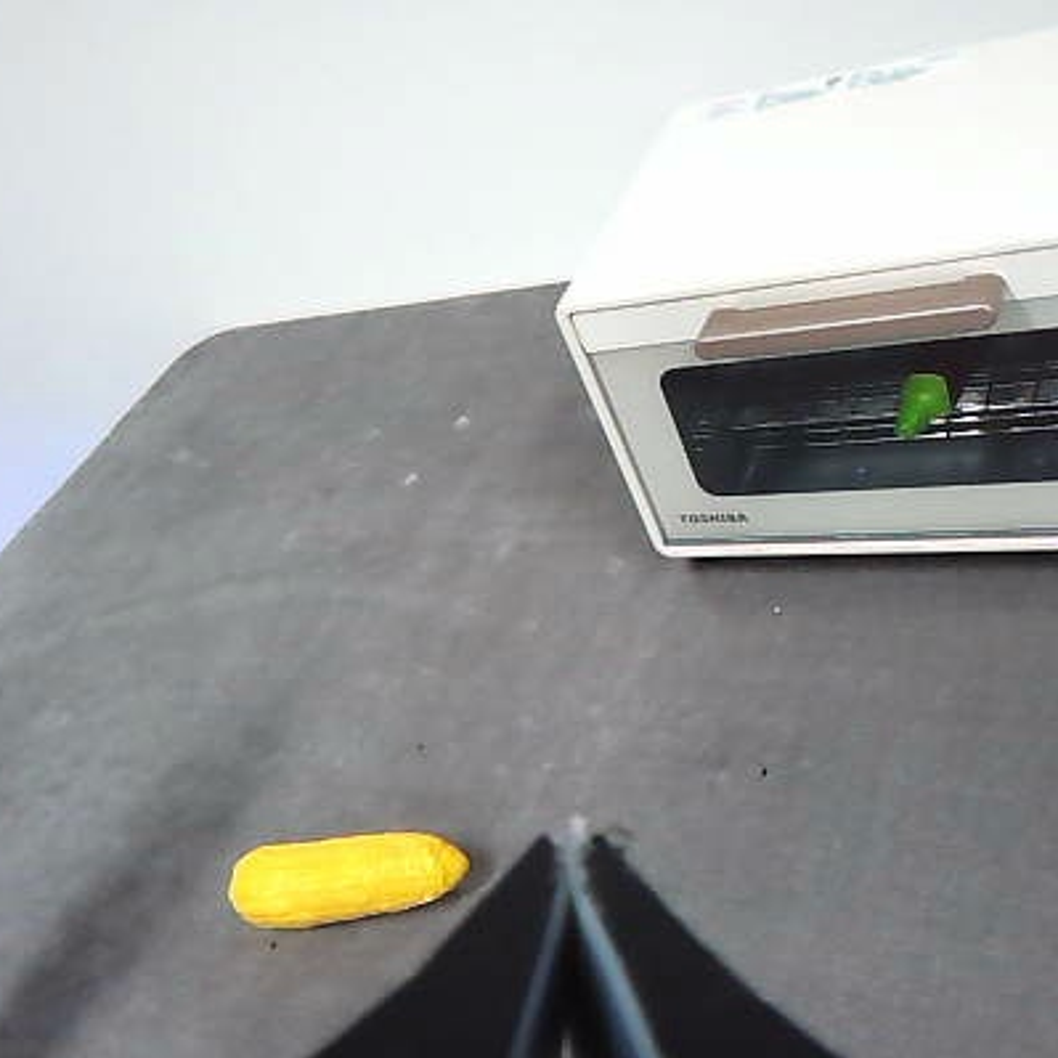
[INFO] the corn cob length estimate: 13.1 centimeters
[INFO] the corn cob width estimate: 4.3 centimeters
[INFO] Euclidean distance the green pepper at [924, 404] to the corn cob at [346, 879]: 37.3 centimeters
